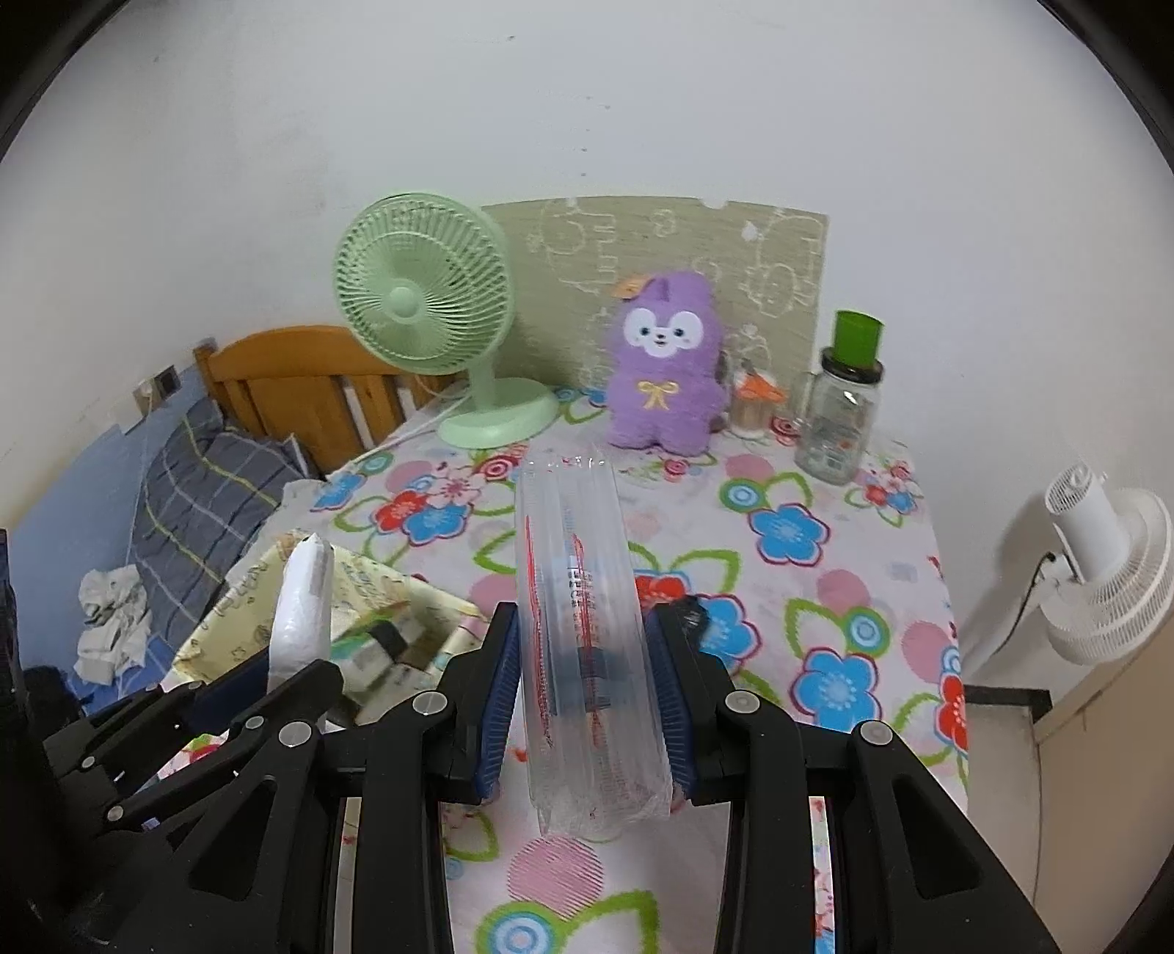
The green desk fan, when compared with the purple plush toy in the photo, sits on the left.
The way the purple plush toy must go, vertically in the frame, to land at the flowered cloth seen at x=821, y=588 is down.
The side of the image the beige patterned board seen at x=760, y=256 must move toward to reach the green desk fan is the left.
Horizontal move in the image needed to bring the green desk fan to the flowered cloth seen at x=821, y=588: right.
